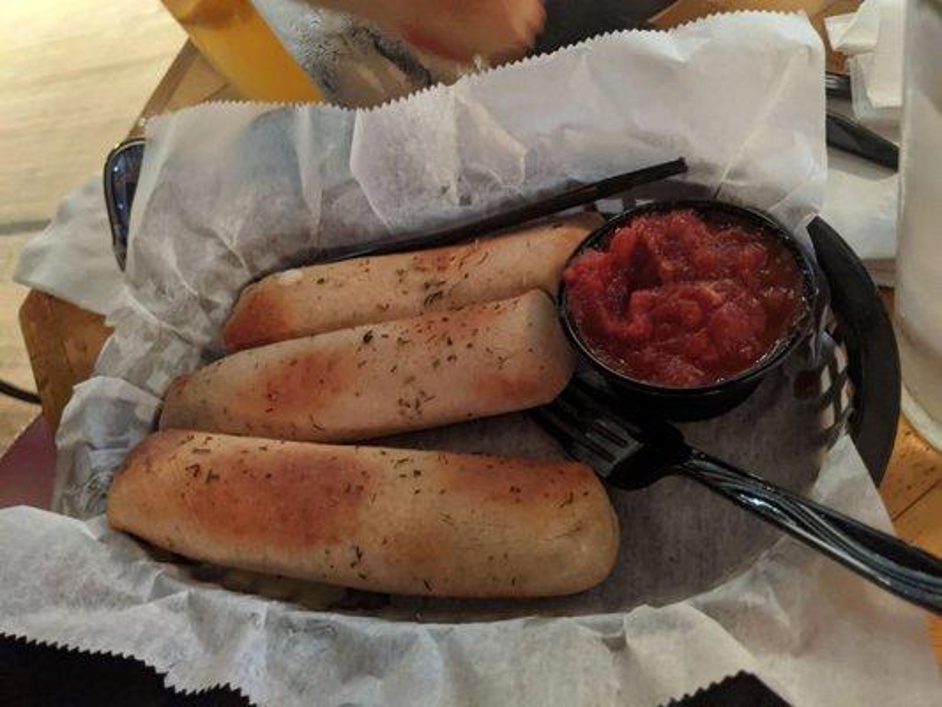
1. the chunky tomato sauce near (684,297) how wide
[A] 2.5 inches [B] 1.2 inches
A
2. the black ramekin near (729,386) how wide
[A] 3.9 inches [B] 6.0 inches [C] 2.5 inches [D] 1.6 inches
C
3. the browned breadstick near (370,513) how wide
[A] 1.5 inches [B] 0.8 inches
A
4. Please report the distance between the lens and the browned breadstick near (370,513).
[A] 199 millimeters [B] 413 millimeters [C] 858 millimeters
B
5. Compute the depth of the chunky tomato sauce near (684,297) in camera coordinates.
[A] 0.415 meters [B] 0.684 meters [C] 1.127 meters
A
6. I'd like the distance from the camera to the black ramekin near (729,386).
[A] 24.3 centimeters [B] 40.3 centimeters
B
